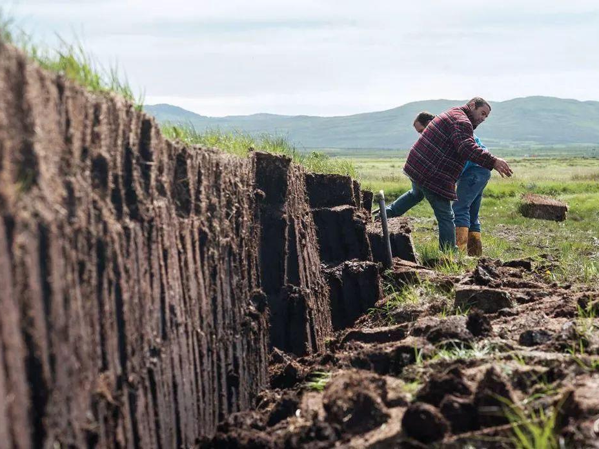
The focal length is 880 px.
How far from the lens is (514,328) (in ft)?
18.3

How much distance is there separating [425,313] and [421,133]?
4097 mm

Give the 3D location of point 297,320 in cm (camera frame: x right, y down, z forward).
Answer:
(-2, 68, 629)

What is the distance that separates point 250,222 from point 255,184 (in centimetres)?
39

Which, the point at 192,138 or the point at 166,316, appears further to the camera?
the point at 192,138

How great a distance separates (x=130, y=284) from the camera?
3.72 metres

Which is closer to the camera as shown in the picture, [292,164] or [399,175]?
[292,164]

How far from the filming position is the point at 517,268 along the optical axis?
9.17 m

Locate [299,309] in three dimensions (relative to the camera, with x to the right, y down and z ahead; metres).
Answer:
(0.00, 0.61, 6.28)

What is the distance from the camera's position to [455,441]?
3498 millimetres

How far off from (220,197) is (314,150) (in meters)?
5.23

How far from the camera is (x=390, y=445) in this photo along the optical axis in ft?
11.8

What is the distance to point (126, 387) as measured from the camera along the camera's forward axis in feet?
11.8

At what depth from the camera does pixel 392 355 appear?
5.00 meters

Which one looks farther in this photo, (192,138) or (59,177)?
(192,138)

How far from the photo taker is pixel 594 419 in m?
3.52

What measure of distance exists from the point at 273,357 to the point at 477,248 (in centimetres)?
569

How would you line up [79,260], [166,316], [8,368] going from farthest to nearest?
[166,316] → [79,260] → [8,368]

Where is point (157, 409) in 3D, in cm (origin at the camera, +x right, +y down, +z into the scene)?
(-63, 82, 390)

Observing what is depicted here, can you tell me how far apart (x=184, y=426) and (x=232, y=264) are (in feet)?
4.53

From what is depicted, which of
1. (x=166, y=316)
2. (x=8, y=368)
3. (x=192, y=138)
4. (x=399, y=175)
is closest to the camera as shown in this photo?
(x=8, y=368)

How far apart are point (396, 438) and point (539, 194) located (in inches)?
1001

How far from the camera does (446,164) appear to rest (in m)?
9.55
